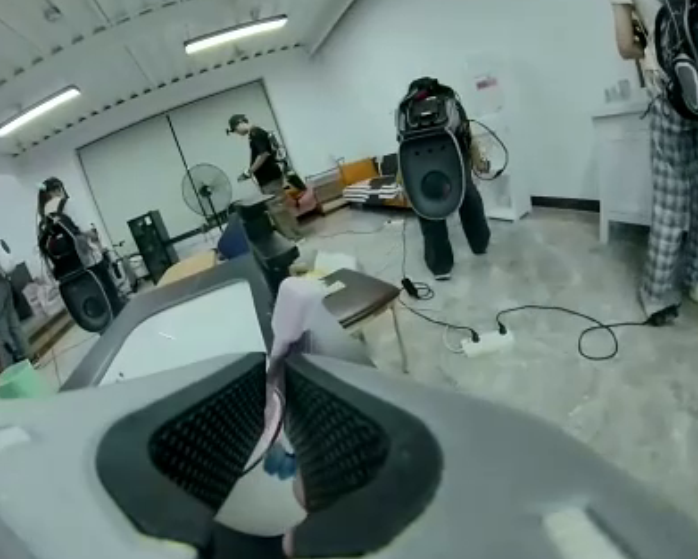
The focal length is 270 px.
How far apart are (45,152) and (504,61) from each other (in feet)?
19.912

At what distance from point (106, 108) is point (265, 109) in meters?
2.591

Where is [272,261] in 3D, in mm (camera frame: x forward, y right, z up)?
(292, -84, 18)

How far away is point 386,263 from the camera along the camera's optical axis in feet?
7.189

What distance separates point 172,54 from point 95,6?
1466 mm

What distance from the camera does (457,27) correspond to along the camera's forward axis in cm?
180.5

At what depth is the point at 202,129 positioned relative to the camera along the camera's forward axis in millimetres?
3298

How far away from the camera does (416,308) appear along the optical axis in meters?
1.615

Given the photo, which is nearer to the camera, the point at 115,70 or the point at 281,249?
the point at 281,249

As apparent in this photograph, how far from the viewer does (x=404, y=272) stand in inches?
78.53

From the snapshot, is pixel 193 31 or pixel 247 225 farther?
pixel 193 31

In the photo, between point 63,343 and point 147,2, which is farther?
point 63,343

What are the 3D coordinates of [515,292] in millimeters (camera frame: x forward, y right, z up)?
(1456, 900, -93)

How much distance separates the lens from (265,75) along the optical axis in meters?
3.346

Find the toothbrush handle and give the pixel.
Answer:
(288, 324)

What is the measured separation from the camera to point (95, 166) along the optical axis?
273.1cm

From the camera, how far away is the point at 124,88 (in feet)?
7.297

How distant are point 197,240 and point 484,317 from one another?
4.020m
